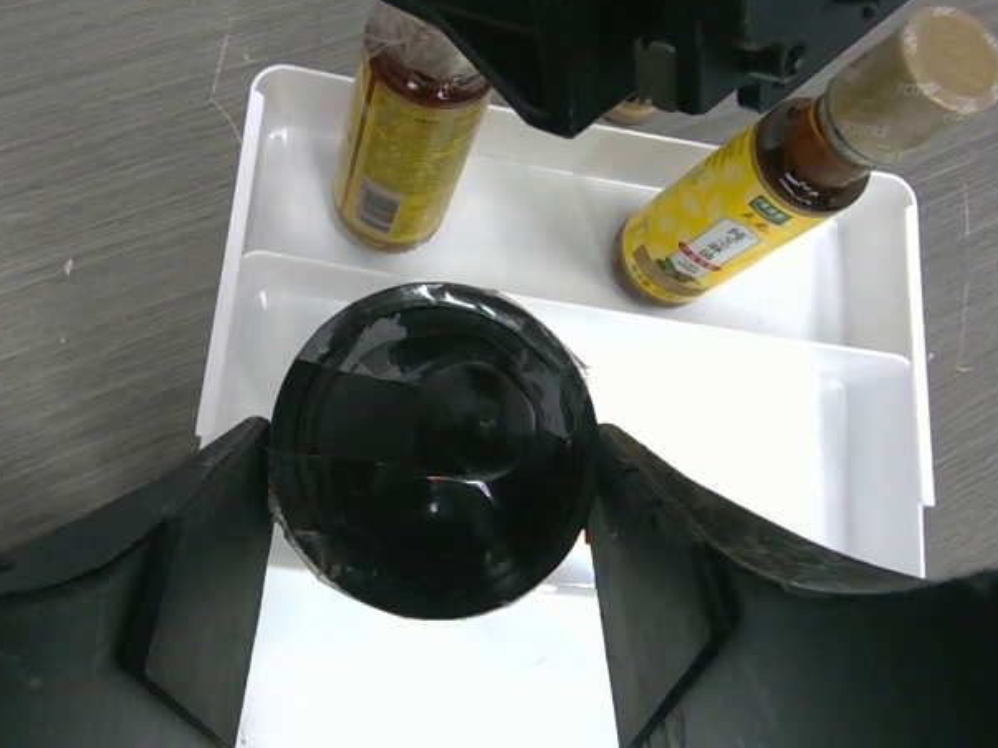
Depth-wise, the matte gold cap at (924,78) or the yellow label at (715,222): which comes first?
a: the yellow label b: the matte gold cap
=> b
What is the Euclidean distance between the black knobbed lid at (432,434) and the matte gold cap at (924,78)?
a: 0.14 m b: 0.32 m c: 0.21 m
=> a
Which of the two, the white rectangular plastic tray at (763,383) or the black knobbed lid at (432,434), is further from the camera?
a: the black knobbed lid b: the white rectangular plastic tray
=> b
